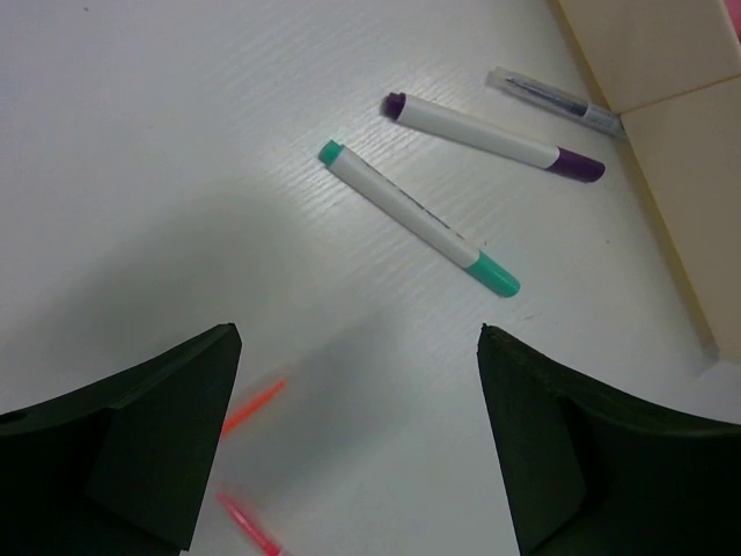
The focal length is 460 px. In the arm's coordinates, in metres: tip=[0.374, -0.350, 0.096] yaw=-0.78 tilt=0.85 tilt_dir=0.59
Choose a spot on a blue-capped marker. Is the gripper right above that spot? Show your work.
Blue-capped marker: pixel (343, 162)
Where the gripper would land: (325, 309)
Offset right in the picture ≈ 0.007 m
Offset up in the picture ≈ 0.069 m
Picture right, in the arm's axes = (cos(yaw), sin(yaw)) = (cos(-0.78), sin(-0.78)) = (0.711, -0.703)
Picture up, in the arm's axes = (-sin(yaw), cos(yaw)) = (0.703, 0.711)
Move = offset right * picture right + offset up * picture up = 0.007 * (0.711, -0.703) + 0.069 * (0.703, 0.711) = (0.053, 0.044) m
Goal = tip + move = (0.374, -0.350) + (0.053, 0.044) = (0.427, -0.306) m
Distance to move = sqrt(0.053^2 + 0.044^2) = 0.069 m
Lined up (within 0.02 m)? 0.069 >= 0.02, so no
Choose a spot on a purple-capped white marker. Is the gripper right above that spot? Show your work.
Purple-capped white marker: pixel (410, 110)
Where the gripper would land: (325, 309)
Offset right in the picture ≈ 0.040 m
Offset up in the picture ≈ 0.095 m
Picture right, in the arm's axes = (cos(yaw), sin(yaw)) = (cos(-0.78), sin(-0.78)) = (0.711, -0.703)
Picture up, in the arm's axes = (-sin(yaw), cos(yaw)) = (0.703, 0.711)
Move = offset right * picture right + offset up * picture up = 0.040 * (0.711, -0.703) + 0.095 * (0.703, 0.711) = (0.095, 0.039) m
Goal = tip + move = (0.374, -0.350) + (0.095, 0.039) = (0.469, -0.311) m
Distance to move = sqrt(0.095^2 + 0.039^2) = 0.103 m
Lined up (within 0.02 m)? 0.103 >= 0.02, so no
